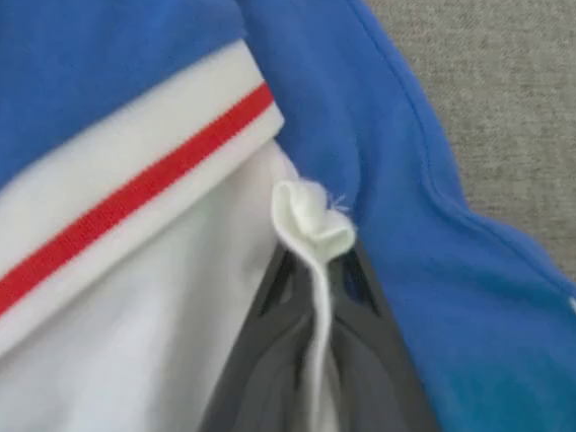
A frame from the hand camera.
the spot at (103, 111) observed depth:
11.0 cm
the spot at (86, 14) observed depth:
11.2 cm
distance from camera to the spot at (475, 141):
12.9 cm
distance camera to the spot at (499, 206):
12.4 cm
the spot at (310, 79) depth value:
11.8 cm
